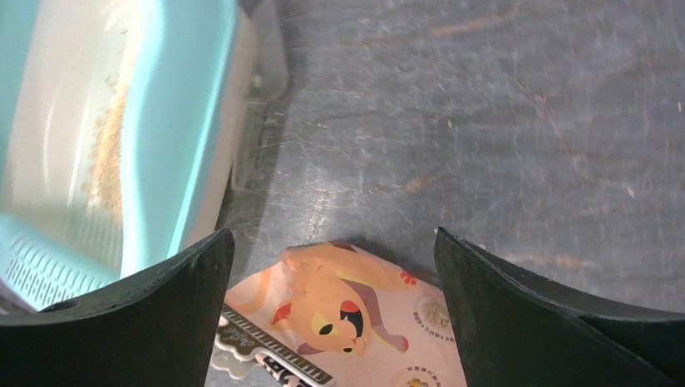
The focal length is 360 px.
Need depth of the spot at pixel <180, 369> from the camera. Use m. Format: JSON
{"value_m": 0.098}

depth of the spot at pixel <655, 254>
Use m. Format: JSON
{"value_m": 0.327}

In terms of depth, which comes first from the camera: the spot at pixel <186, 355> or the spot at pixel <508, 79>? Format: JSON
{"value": "spot at pixel <186, 355>"}

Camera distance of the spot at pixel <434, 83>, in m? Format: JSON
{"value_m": 0.393}

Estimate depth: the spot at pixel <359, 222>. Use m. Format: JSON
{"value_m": 0.417}

